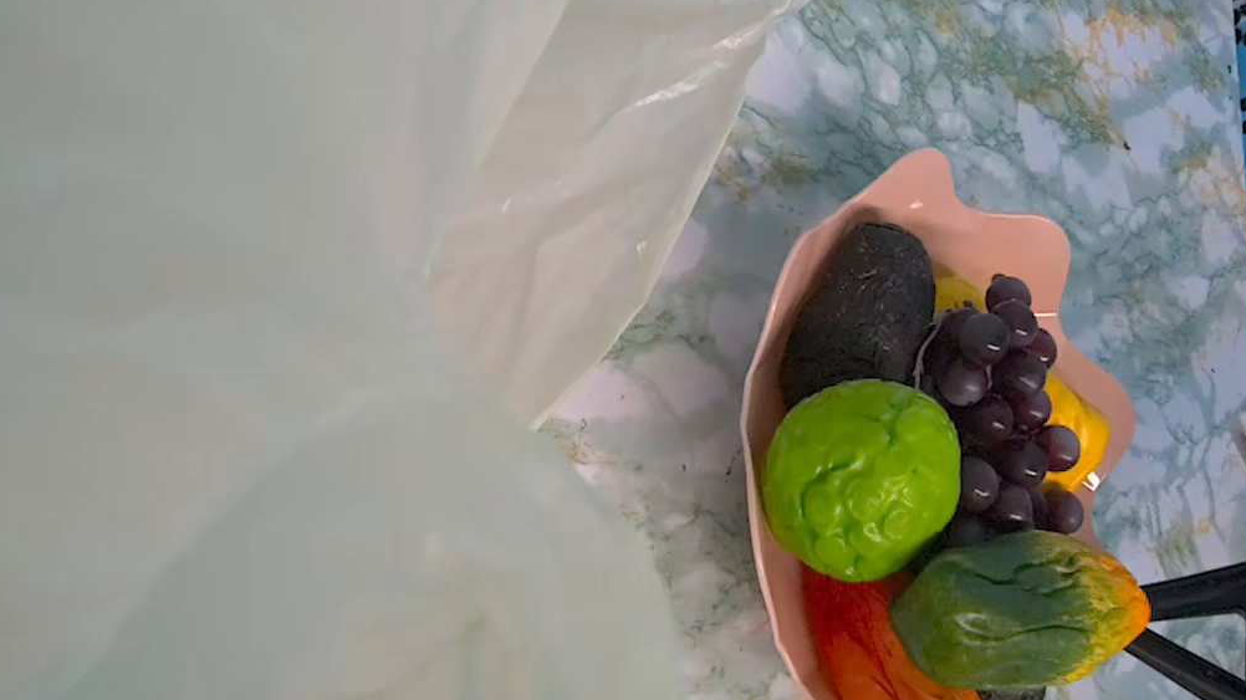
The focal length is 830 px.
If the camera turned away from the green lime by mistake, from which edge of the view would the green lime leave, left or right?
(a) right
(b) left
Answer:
a
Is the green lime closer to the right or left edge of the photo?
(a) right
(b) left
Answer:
a
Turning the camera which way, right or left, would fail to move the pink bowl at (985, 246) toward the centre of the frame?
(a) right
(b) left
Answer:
b
